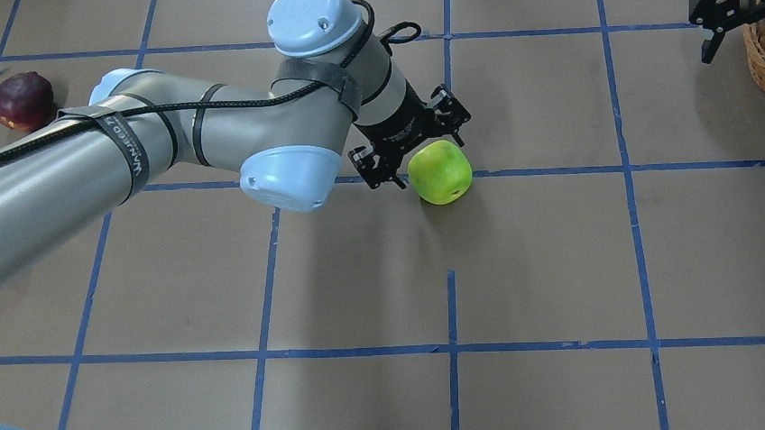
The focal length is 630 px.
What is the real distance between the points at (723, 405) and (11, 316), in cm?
90.9
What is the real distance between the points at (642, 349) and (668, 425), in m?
0.089
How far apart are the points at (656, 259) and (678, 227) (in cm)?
5.4
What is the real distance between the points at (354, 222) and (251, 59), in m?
0.332
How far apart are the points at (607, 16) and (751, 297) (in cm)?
46.6
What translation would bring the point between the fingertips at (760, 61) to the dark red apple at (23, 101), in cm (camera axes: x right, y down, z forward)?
-86.8, -1.3, 35.3
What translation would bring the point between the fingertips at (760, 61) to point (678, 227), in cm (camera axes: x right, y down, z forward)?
4.1, 16.3, 29.0
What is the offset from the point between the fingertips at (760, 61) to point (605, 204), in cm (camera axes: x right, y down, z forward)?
-5.0, 13.3, 30.9
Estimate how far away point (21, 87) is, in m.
0.903
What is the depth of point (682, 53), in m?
0.945
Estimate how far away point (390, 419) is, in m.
0.753
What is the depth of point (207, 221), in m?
0.875
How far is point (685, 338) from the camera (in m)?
0.776
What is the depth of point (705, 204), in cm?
84.4
